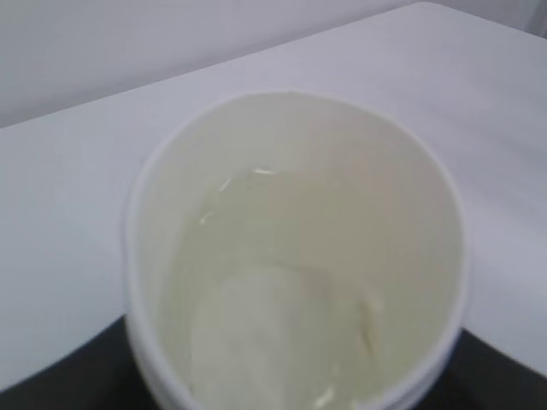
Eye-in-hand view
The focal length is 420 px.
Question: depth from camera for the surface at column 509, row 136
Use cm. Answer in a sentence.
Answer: The camera is separated from the surface at column 509, row 136 by 43.0 cm.

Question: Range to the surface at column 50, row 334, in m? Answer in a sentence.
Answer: The surface at column 50, row 334 appears at a camera distance of 0.214 m.

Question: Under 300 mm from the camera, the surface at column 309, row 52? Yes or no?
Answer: No.

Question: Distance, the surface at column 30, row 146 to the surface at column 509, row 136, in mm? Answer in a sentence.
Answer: The estimated distance from the surface at column 509, row 136 to the surface at column 30, row 146 is 440 mm.

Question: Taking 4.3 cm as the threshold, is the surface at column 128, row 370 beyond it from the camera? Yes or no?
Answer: Yes.

